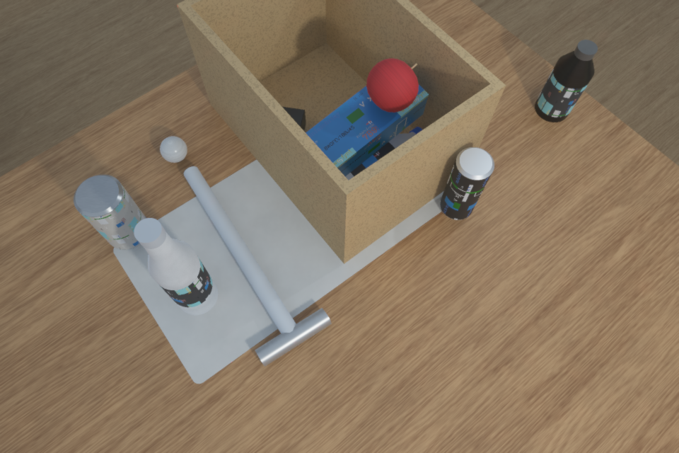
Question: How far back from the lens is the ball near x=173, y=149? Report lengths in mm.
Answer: 852 mm.

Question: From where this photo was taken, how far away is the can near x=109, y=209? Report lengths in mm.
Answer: 714 mm.

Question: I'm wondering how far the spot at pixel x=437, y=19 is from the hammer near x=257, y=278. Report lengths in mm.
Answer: 621 mm.

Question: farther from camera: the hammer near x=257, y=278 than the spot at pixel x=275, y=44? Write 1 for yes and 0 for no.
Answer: 0

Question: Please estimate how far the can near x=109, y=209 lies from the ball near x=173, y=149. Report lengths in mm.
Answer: 176 mm.

